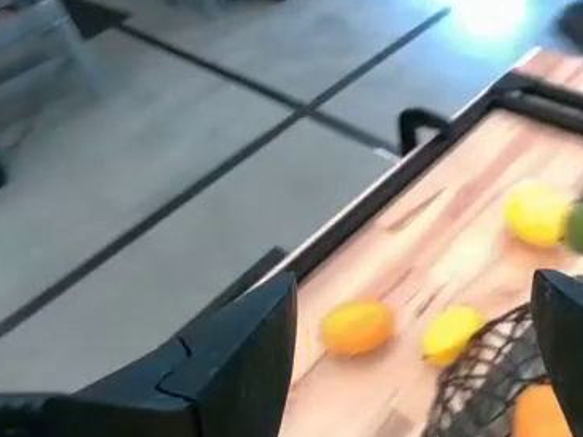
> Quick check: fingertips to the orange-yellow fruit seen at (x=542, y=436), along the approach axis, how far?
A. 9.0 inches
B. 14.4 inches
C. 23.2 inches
A. 9.0 inches
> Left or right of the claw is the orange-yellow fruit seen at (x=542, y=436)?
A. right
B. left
A. right
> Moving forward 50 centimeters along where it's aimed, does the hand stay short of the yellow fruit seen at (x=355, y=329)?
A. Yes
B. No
B. No
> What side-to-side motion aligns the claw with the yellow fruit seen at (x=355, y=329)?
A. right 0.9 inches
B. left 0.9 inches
B. left 0.9 inches
